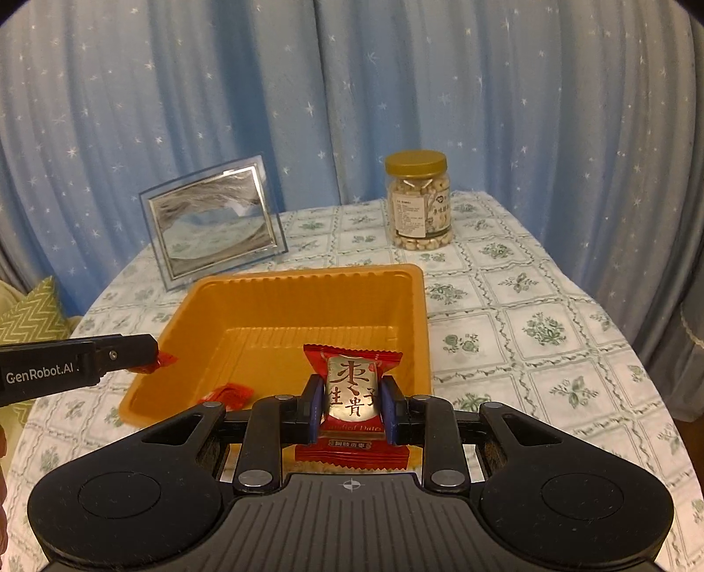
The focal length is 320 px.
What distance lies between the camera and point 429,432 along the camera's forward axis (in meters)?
0.07

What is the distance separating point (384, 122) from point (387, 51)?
174mm

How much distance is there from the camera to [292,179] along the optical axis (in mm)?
673

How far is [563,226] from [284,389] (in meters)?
0.84

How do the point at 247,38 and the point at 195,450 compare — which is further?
the point at 247,38

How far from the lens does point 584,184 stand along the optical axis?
0.63 meters

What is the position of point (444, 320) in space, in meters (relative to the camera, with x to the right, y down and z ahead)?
(0.106, 0.018, 0.367)

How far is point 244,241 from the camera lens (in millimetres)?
508

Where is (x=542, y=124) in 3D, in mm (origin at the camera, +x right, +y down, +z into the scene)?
(475, -448, 628)

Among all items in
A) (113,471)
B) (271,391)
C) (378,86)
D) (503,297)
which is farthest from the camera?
(378,86)

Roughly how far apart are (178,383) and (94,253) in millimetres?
826

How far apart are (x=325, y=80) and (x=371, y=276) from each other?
0.49 metres

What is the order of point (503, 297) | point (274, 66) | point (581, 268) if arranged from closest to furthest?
point (503, 297) < point (274, 66) < point (581, 268)

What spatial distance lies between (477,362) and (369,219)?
0.39 metres

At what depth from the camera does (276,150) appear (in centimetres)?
63.1

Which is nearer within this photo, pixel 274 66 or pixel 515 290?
pixel 515 290

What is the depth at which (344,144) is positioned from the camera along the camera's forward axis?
645 millimetres

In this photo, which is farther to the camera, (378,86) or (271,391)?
(378,86)

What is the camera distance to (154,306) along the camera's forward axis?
1.544ft

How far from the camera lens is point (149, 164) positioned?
0.66 meters

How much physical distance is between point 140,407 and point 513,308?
1.368 ft

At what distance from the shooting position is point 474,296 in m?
0.39

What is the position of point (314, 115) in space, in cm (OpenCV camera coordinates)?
(-7.5, -38.7, 59.4)
